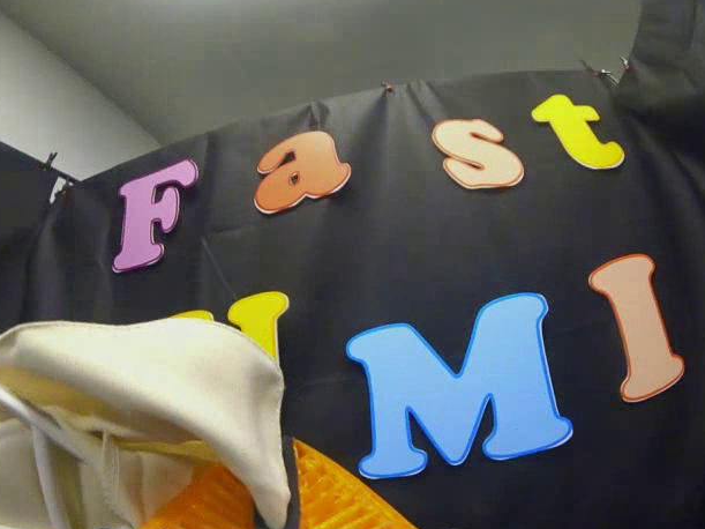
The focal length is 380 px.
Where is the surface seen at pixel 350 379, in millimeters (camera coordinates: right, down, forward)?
(1, 202, 553)

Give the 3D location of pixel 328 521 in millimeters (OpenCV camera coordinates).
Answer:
(-2, 83, 82)

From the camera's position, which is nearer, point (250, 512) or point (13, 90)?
point (250, 512)

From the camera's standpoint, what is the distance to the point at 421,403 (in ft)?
1.682

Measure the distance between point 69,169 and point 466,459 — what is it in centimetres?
213.5

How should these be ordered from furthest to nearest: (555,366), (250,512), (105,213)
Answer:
(105,213) > (555,366) > (250,512)

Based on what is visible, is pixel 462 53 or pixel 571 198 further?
pixel 462 53

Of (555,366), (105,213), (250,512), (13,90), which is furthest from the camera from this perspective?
(13,90)

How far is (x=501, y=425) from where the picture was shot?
0.471m

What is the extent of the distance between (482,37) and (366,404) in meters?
2.298

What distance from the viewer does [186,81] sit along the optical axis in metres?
1.839

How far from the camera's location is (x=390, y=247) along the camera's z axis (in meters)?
0.639

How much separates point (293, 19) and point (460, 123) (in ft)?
4.925

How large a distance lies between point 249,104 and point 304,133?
1647 millimetres

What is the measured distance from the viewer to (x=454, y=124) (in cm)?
74.3

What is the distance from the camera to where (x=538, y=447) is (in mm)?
441

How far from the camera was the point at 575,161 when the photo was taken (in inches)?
25.17

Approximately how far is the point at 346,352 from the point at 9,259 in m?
0.975

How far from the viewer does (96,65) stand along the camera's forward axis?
1.512 metres

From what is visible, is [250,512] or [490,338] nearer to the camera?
[250,512]

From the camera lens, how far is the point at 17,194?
77.6cm

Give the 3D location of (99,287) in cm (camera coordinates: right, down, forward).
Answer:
(-60.8, 5.7, 74.6)

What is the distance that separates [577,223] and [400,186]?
0.347 metres
